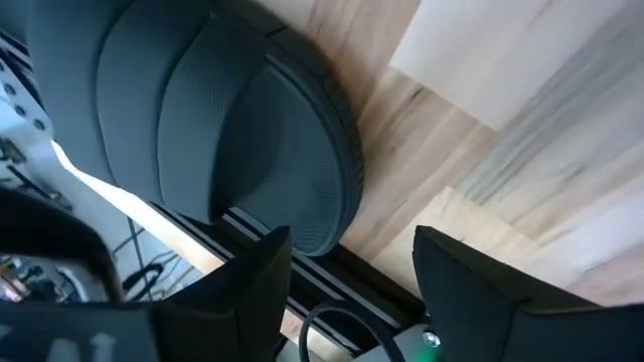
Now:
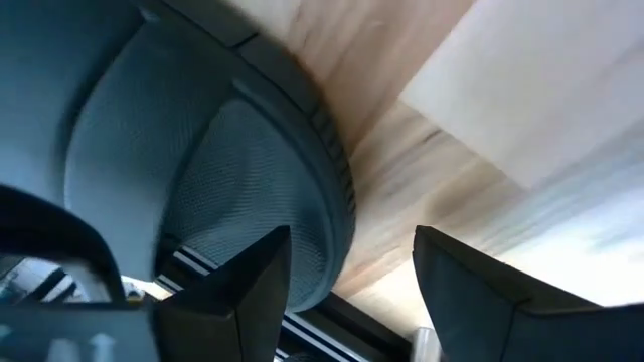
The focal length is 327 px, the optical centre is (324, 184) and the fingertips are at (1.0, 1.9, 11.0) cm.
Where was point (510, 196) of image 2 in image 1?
[486, 140]
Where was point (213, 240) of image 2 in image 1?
[255, 199]
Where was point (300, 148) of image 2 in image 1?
[315, 105]
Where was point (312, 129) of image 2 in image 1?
[324, 91]
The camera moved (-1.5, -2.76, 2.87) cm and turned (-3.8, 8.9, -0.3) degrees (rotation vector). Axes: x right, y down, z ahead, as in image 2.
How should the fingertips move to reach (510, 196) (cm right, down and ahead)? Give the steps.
Match in image 1: (486, 140)
Lens distortion: small
Without the rotation = (486, 140) rotated by (3.8, -8.9, 0.3) degrees = (428, 122)
Parallax in x = 428 − 510 = -82 px
Pixels from centre = 428 − 324 = 104 px
Depth = (focal length × move right − pixels from centre × move ahead) / parallax = (327 × (-1.5) − 104 × 2.87) / (-82) = (-490.5 − 298.48) / (-82) = -788.98 / (-82) = 9.6 cm
Right of the camera = (x − centre x) × depth / focal length = (510 − 324) × 9.6 / 327 = 5.5 cm
Down from the camera = (y − centre y) × depth / focal length = (196 − 184) × 9.6 / 327 = 0.4 cm
Offset = (right, down, depth) − fingertips = (5.5, 0.4, 9.6) − (1.0, 1.9, 11.0) = (4.5, -1.5, -1.4) cm
If I closed now, would that point be between the fingertips? no
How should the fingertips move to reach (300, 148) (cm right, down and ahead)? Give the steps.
Match in image 1: (315, 105)
Lens distortion: small
Without the rotation = (315, 105) rotated by (3.8, -8.9, 0.3) degrees = (263, 80)
Parallax in y = 80 − 148 = -68 px
Pixels from centre = 80 − 184 = -104 px
Depth = (focal length × move down − pixels from centre × move ahead) / parallax = (327 × (-2.76) − (-104) × 2.87) / (-68) = (-902.52 − (-298.48)) / (-68) = -604.04 / (-68) = 8.9 cm
Right of the camera = (x − centre x) × depth / focal length = (300 − 324) × 8.9 / 327 = -0.7 cm
Down from the camera = (y − centre y) × depth / focal length = (148 − 184) × 8.9 / 327 = -1.0 cm
Offset = (right, down, depth) − fingertips = (-0.7, -1.0, 8.9) − (1.0, 1.9, 11.0) = (-1.7, -2.9, -2.1) cm
If I closed now, would that point be between the fingertips? no
